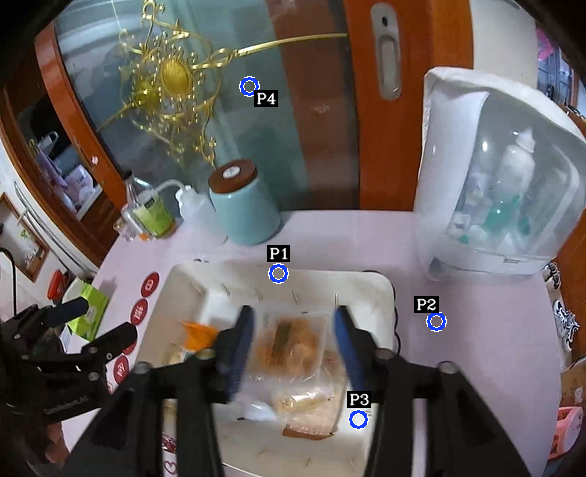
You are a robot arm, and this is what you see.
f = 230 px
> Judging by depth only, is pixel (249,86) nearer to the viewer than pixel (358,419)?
nope
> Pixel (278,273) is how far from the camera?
11.0 inches
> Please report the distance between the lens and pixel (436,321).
10.6 inches
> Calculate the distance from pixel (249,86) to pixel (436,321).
18.5 inches
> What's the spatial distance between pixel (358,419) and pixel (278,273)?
8.5 inches
